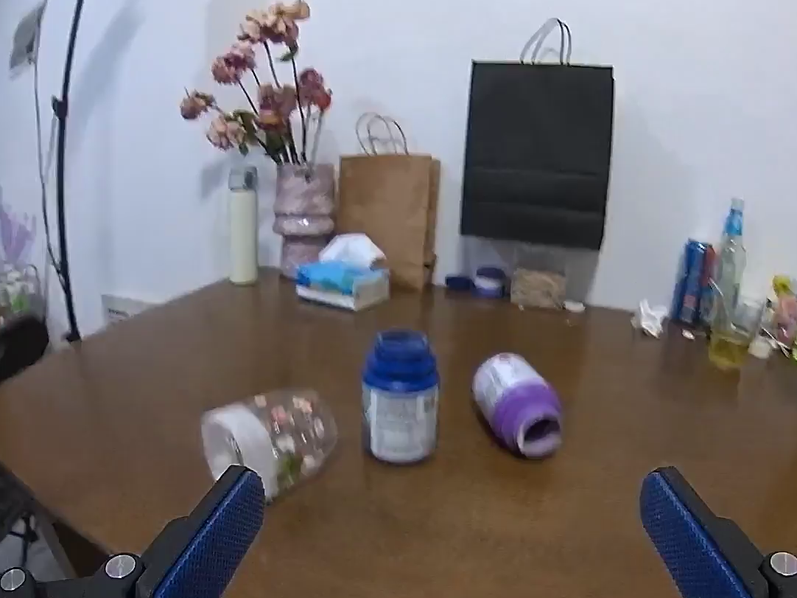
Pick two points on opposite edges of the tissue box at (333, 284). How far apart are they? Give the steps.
Physical size ≈ 16.4 cm
Opposite edges: (296, 279), (389, 293)
Size in pixels = √((389 − 296)² + (293 − 279)²) = 94 px
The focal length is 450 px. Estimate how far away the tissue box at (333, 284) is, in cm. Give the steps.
Depth = focal length × physical size ÷ size in pixels = 450 × 16.4 ÷ 94 = 78.5 cm
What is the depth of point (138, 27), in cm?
87.0
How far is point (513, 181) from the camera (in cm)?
73.1
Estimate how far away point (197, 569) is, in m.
0.072
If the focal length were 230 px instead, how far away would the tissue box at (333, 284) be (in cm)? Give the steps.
Depth = focal length × physical size ÷ size in pixels = 230 × 16.4 ÷ 94 = 40.1 cm
